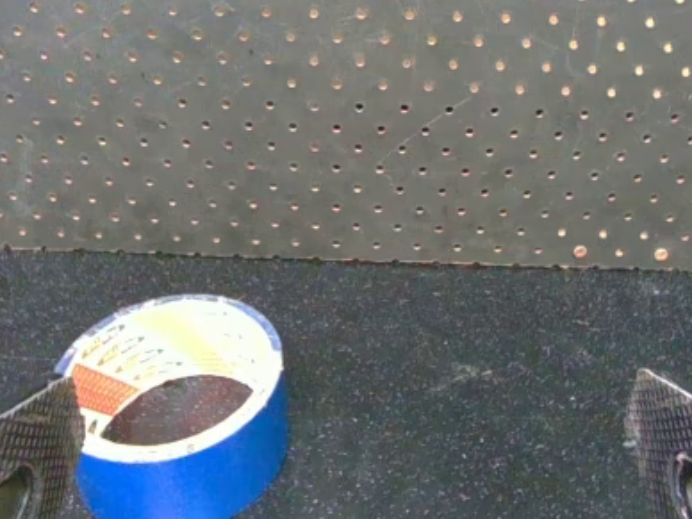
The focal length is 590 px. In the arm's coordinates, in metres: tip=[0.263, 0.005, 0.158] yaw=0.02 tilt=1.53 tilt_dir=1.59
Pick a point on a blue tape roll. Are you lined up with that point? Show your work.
Blue tape roll: at (177, 403)
Where the gripper would land, going straight down: below the image
Gap right in the image ≈ -0.087 m
Gap up in the image ≈ 0.123 m
Image right, in the arm's axes = (cos(yaw), sin(yaw)) = (cos(0.02), sin(0.02)) = (1.000, 0.020)
Image up, in the arm's axes = (-sin(yaw), cos(yaw)) = (-0.020, 1.000)
Move = gap right × image right + gap up × image up = -0.087 × (1.000, 0.020) + 0.123 × (-0.020, 1.000) = (-0.089, 0.121) m
Goal = tip + move = (0.263, 0.005) + (-0.089, 0.121) = (0.174, 0.126) m
Length of the move = √((-0.089)² + 0.121²) = 0.150 m
Lined up (within 0.02 m)? 0.150 ≥ 0.02, so no
